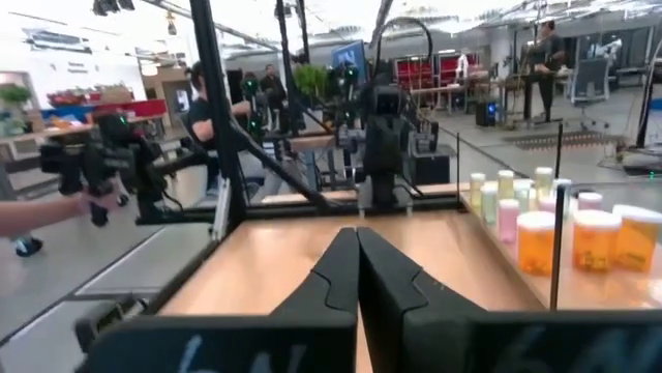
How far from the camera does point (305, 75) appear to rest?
7.009ft

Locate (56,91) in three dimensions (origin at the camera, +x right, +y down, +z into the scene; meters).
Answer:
(-3.227, -1.091, 3.883)

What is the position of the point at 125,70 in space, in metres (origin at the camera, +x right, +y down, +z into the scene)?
(-2.738, -1.516, 4.423)

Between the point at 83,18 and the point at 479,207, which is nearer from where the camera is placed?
the point at 479,207

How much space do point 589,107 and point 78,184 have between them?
5.831 m

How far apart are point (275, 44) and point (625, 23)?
4538 mm

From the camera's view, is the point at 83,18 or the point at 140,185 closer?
the point at 140,185

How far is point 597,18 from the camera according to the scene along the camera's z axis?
4328mm

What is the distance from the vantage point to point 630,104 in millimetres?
4370

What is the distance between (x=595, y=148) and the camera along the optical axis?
13.650 ft

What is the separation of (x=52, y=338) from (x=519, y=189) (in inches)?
91.58

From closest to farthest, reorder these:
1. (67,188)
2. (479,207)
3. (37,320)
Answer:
(479,207), (67,188), (37,320)

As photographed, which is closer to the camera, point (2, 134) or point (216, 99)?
point (216, 99)

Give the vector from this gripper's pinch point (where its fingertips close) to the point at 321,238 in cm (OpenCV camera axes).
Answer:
(-2.9, 9.3, 58.1)

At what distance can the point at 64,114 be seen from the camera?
11.611 feet

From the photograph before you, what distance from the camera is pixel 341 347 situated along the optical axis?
1.40 inches

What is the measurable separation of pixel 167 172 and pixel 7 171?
3.789m

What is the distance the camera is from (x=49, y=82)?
3.837 m

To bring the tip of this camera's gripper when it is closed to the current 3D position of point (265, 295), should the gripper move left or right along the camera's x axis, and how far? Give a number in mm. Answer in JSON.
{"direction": "left", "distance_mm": 111}

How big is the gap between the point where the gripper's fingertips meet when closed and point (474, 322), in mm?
72

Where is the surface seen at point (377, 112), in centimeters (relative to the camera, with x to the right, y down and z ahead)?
(8.7, -13.4, 62.2)

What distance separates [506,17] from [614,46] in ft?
4.756

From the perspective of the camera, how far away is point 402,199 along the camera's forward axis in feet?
2.559

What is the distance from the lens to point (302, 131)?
228.7cm

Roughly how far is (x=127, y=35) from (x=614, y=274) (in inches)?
213.19

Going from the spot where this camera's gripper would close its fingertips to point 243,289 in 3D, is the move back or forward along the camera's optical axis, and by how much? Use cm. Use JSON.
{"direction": "forward", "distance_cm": 42.8}

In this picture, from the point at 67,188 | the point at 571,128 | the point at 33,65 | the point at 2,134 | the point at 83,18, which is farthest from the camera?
the point at 571,128
